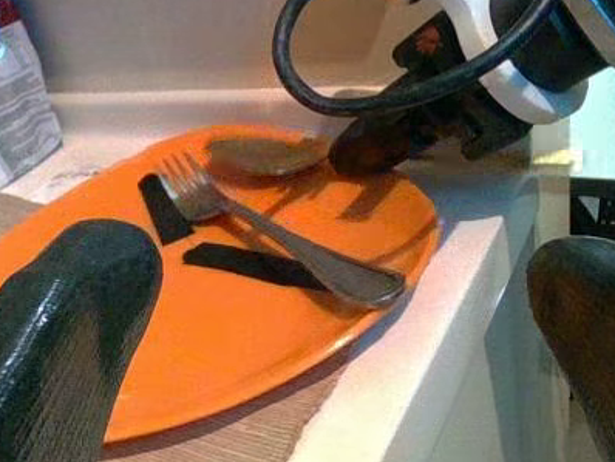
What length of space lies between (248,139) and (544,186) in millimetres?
161

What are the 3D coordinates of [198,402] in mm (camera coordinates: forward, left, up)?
(203, 35, -55)

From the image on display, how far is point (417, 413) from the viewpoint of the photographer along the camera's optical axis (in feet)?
0.668

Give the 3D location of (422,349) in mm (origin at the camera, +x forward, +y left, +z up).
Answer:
(215, -39, -40)

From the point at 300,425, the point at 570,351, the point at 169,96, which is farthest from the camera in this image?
the point at 169,96

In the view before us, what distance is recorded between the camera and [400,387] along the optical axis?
20.4cm

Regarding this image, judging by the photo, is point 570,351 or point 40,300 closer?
point 40,300

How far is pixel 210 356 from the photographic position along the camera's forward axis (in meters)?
0.228

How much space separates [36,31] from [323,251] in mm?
326

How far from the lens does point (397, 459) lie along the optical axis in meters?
0.194

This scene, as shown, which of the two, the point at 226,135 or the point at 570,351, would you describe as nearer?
the point at 570,351

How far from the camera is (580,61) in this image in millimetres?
206

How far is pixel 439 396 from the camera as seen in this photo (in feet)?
0.714

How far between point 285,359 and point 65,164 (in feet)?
0.951

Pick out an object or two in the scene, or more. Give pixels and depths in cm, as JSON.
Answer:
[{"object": "fork", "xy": [271, 229], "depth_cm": 27.8}]

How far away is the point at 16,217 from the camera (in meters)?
0.364

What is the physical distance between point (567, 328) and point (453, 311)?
0.137 metres

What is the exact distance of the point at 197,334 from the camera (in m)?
0.240
